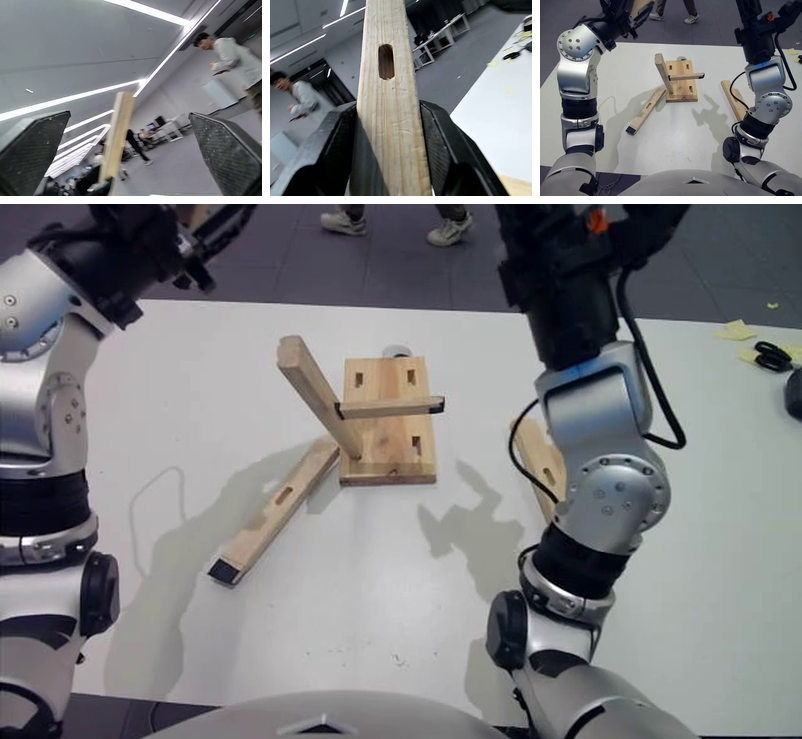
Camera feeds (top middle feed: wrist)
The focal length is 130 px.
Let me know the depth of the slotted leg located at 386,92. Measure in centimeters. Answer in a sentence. The range from the camera to the slotted leg located at 386,92 is 8.3 cm.
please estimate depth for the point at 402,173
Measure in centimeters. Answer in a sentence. The camera sees the point at 402,173 at a depth of 6.3 cm.
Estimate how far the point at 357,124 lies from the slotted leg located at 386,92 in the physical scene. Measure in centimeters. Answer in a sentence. The segment joining the slotted leg located at 386,92 and the point at 357,124 has a length of 2.6 cm.
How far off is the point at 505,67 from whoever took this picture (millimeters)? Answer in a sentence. The point at 505,67 has a depth from the camera of 639 mm.
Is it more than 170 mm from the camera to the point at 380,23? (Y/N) N.
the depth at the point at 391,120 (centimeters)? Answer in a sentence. The estimated depth of the point at 391,120 from the camera is 7.4 cm.
